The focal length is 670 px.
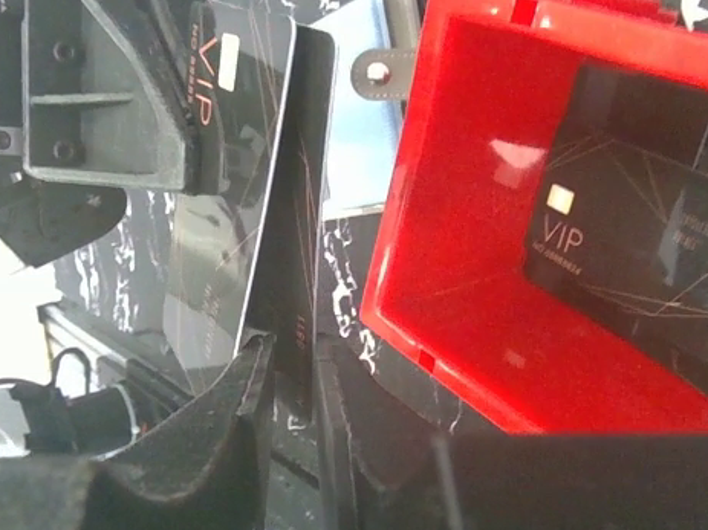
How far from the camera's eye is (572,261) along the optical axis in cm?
25.6

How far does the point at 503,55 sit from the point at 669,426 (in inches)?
4.91

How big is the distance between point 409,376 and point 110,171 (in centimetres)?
21.6

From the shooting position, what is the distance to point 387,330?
0.764 ft

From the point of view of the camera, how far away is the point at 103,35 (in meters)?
0.183

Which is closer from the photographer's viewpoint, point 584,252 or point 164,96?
point 164,96

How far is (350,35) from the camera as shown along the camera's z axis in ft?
1.069

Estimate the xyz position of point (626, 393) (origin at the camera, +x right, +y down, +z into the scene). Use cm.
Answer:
(8.6, 4.1, 21.7)

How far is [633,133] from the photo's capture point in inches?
8.99

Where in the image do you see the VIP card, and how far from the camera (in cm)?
(227, 177), 14.4 cm

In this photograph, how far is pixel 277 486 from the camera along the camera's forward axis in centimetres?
46.8

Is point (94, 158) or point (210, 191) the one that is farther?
point (94, 158)

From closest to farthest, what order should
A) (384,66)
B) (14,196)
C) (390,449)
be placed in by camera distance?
(390,449)
(384,66)
(14,196)

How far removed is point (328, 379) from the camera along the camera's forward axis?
0.113 metres

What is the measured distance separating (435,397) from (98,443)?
415 mm

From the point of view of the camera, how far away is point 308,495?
1.441ft

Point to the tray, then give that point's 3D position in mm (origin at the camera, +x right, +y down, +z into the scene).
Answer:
(487,208), at (48, -21, 247)

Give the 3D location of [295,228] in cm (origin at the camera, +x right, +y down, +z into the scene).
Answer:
(-1.2, -0.7, 13.3)
